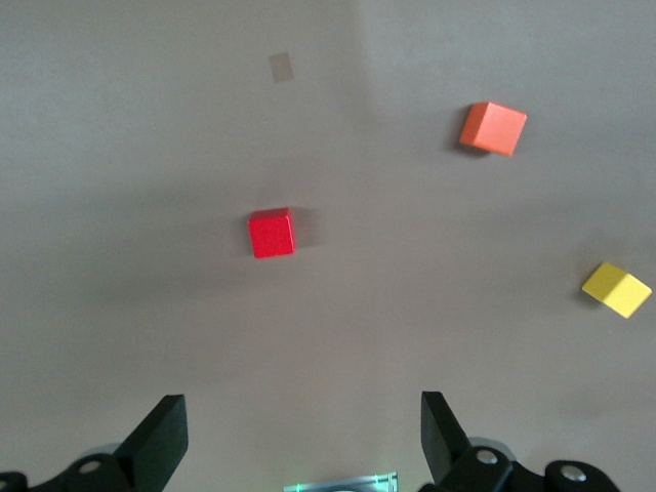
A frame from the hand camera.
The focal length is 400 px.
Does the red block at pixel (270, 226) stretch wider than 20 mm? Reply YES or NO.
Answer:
YES
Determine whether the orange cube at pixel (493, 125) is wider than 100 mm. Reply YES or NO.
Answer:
NO
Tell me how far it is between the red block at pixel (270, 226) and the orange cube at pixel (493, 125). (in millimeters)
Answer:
279
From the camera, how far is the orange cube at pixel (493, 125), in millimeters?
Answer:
445
